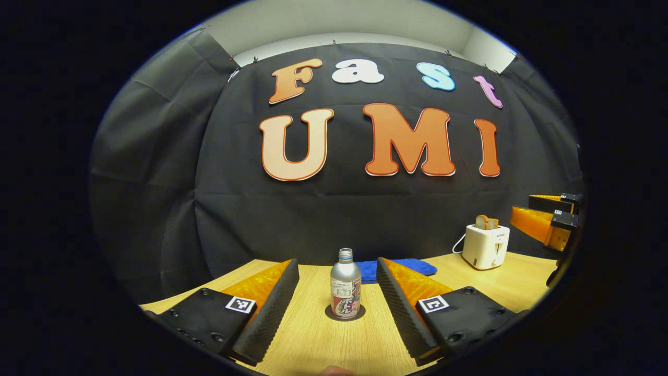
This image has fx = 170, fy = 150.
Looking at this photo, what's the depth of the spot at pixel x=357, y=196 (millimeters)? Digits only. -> 564
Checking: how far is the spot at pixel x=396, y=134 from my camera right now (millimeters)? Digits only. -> 545
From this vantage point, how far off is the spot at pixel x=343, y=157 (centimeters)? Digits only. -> 56.7
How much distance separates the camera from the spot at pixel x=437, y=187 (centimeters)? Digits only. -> 54.4
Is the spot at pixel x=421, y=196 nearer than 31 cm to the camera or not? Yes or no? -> No
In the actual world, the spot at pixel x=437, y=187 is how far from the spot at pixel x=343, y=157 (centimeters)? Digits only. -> 37.4
